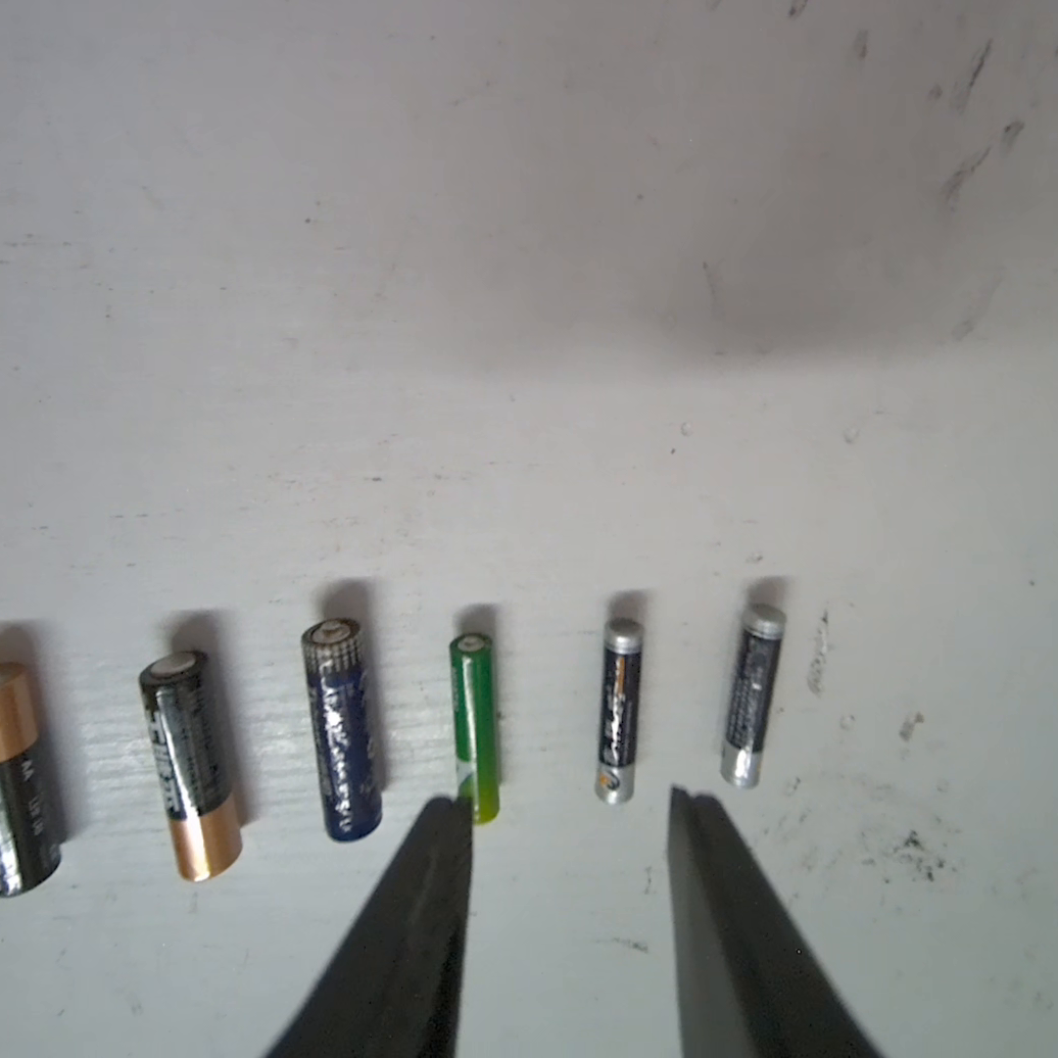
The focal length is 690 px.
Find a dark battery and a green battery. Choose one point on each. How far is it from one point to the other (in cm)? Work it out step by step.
Dark battery: pixel (334, 668), depth ≈ 15.1 cm
Green battery: pixel (471, 652), depth ≈ 15.8 cm
Gap across the image ≈ 2.9 cm
Depth gap = 15.8 - 15.1 = 0.7 cm
Distance = sqrt(gap across the image^2 + depth gap^2) = sqrt(2.9^2 + 0.7^2) = 3.0 cm
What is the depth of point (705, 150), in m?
0.148
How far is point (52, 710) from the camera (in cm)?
16.0
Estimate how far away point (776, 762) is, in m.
0.180
